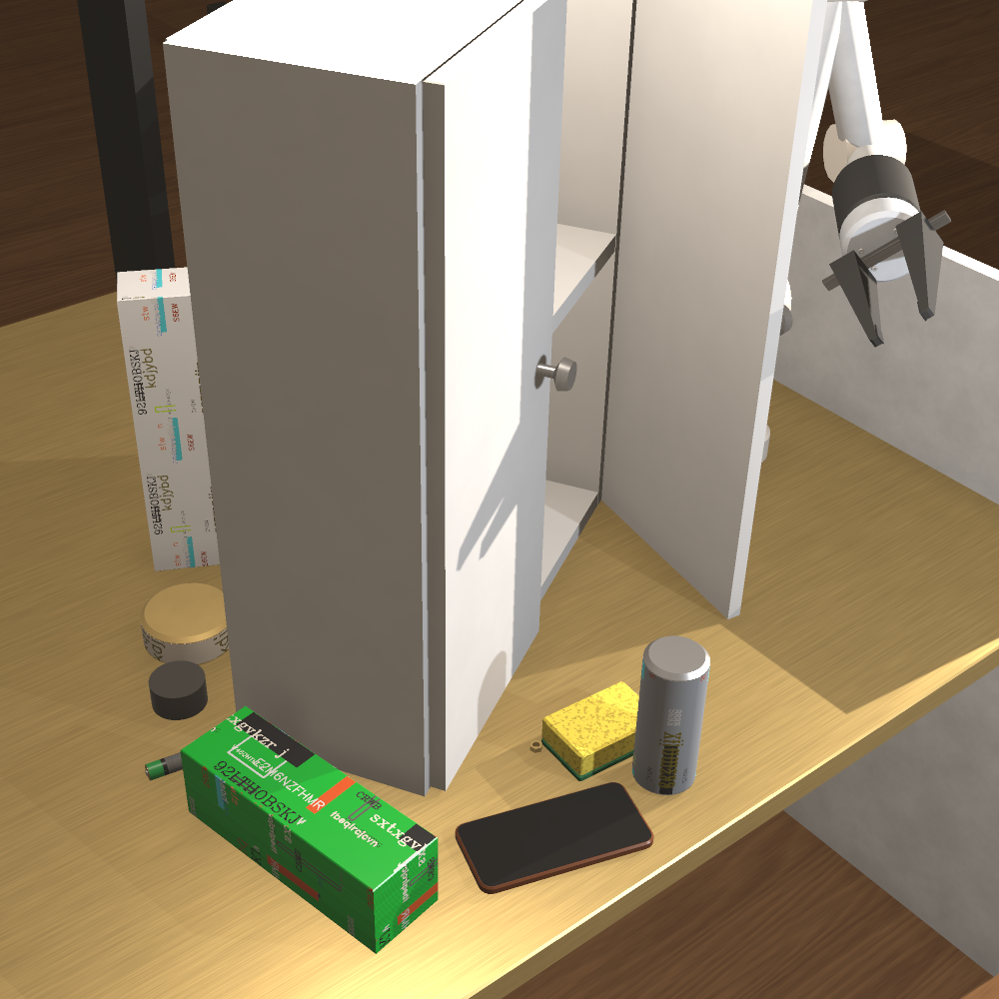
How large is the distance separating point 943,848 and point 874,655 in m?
0.57

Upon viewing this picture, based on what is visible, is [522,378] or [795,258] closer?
[522,378]

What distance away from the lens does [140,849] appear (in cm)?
120.6

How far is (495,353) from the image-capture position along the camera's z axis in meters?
1.12

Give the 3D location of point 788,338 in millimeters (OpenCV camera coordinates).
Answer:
(335, -187, 1771)

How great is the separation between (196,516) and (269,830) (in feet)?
1.33

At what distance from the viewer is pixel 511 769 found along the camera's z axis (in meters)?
1.28

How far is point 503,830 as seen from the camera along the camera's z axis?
121.9 centimetres

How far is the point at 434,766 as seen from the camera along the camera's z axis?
1.25 meters

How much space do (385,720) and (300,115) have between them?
0.50 meters

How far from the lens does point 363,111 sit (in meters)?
0.93

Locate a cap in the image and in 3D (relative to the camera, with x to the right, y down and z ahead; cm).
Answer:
(178,690), at (-27.6, 16.5, 131.8)

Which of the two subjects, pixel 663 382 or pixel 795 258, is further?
pixel 795 258

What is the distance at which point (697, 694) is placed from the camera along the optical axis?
3.943 ft

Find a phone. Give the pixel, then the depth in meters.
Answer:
(552, 837), 1.214 meters

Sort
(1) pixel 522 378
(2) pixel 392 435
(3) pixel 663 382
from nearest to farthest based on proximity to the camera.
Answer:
(2) pixel 392 435
(1) pixel 522 378
(3) pixel 663 382

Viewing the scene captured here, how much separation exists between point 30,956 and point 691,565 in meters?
0.69

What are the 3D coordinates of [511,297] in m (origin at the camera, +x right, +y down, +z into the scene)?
(0.009, -0.149, 1.125)

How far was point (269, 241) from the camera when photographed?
1.01m
